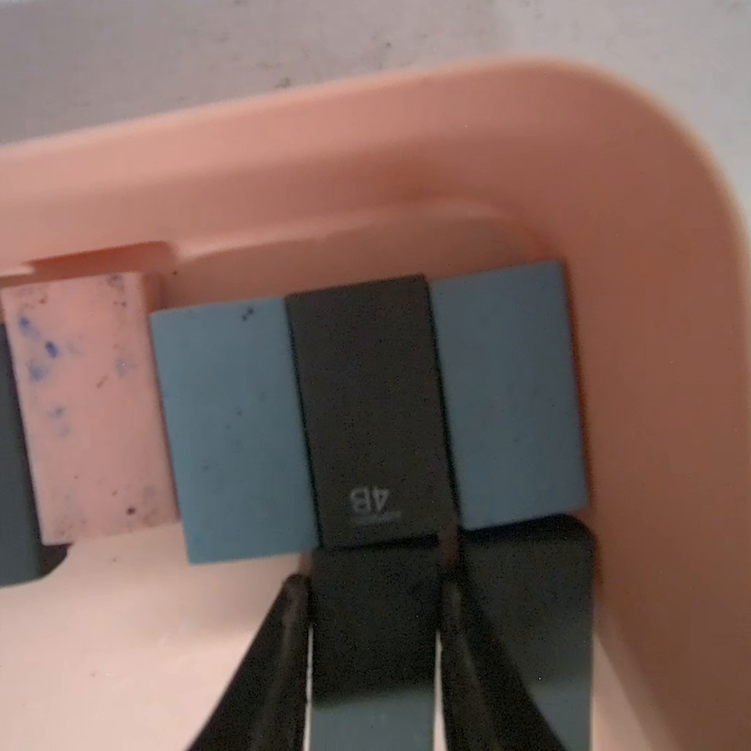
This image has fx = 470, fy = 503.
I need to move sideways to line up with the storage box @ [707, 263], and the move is 4 centimetres to the right.
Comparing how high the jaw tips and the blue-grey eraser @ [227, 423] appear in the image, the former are lower.
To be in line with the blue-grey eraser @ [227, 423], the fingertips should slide 3 centimetres to the left.
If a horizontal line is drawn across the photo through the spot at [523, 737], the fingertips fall above it.
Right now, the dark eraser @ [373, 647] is 1 centimetre from the gripper tips.
